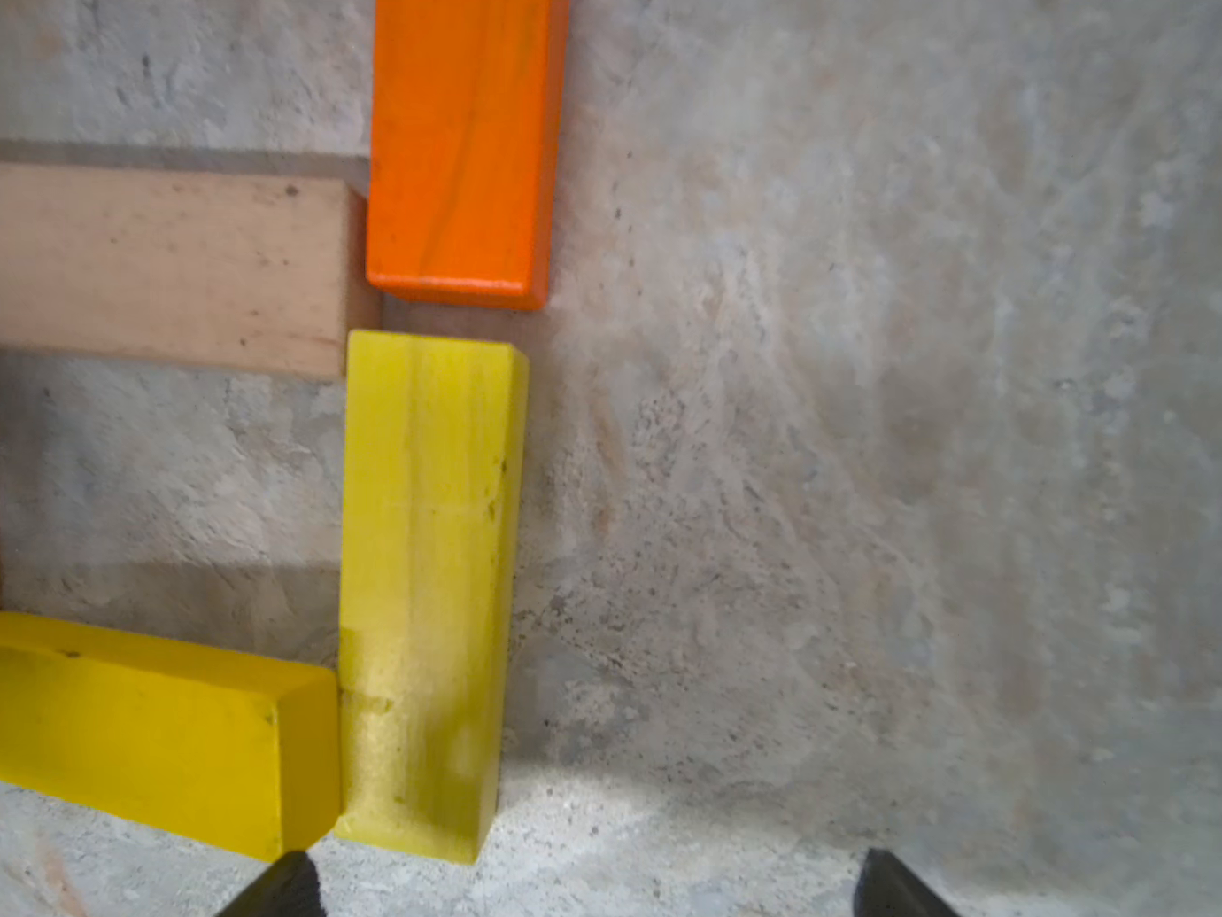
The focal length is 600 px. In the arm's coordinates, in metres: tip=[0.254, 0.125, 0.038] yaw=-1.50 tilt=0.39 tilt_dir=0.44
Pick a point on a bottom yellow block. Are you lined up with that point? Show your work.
Bottom yellow block: pixel (131, 729)
Spot straight below the gripper: (601, 780)
Offset right in the picture ~ -0.087 m
Offset up in the picture ~ 0.014 m
Picture right, in the arm's axes = (cos(yaw), sin(yaw)) = (cos(-1.50), sin(-1.50)) = (0.071, -0.997)
Picture up, in the arm's axes = (-sin(yaw), cos(yaw)) = (0.997, 0.071)
Move = offset right * picture right + offset up * picture up = -0.087 * (0.071, -0.997) + 0.014 * (0.997, 0.071) = (0.008, 0.088) m
Target = tip + move = (0.254, 0.125) + (0.008, 0.088) = (0.262, 0.213) m
Distance to move = sqrt(0.008**2 + 0.088**2) = 0.088 m
Lined up (within 0.02 m)? 0.088 >= 0.02, so no
